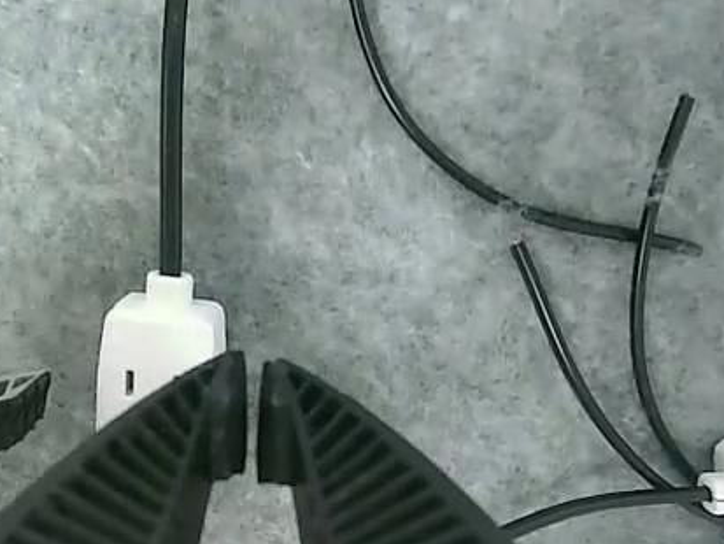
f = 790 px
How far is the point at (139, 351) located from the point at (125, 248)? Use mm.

Approx. 40 mm.

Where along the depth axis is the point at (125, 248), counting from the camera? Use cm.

Approx. 21.6 cm.

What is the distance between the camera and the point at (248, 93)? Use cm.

Approx. 20.9 cm.

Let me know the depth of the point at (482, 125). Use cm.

Approx. 21.5 cm.

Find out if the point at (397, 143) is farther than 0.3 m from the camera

No.

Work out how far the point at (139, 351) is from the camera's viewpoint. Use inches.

Approx. 7.4 in.

